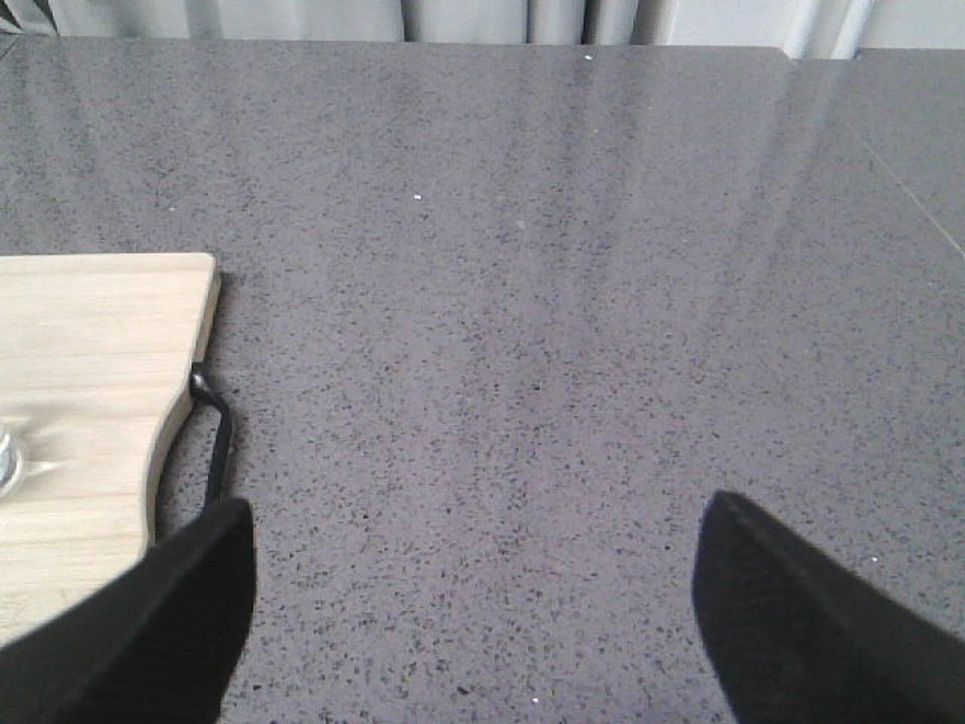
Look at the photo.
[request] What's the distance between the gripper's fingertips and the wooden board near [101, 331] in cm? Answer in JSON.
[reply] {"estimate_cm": 30.6}
